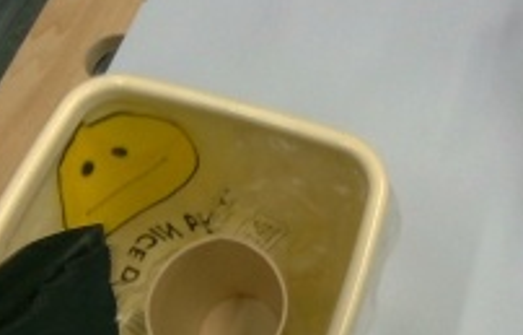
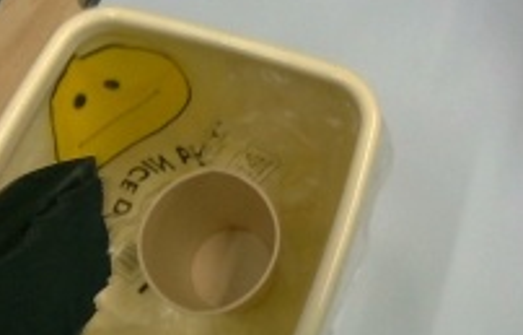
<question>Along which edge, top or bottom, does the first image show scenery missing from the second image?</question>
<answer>top</answer>
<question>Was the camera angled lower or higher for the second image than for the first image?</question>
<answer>lower</answer>
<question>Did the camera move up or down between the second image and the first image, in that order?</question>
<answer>up</answer>
